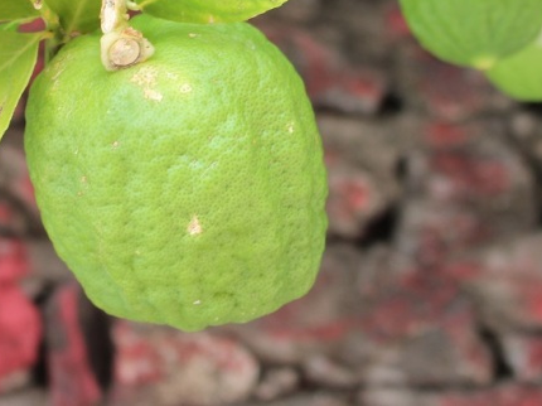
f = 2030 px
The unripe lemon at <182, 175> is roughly 8.0 cm across.
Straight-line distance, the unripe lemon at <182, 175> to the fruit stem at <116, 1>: 4.8 cm.
